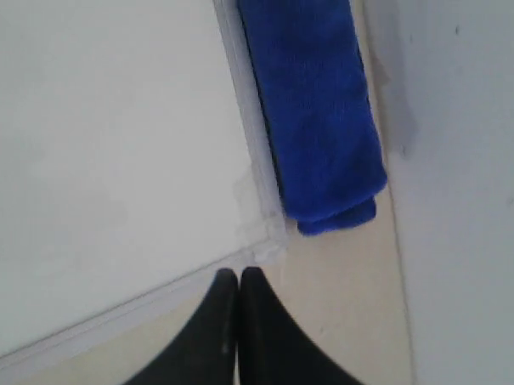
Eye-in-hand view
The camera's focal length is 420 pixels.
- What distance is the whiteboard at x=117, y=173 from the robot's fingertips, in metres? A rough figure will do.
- approx. 0.13 metres
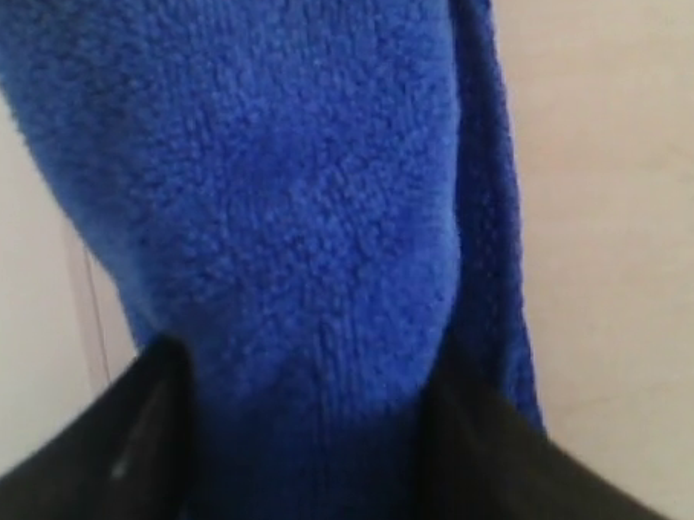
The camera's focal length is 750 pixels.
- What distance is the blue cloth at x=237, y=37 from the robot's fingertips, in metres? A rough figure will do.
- approx. 0.06 metres
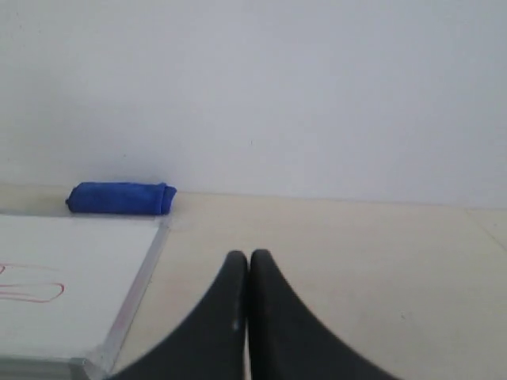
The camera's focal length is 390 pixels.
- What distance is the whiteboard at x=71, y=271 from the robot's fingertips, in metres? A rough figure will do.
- approx. 0.43 metres
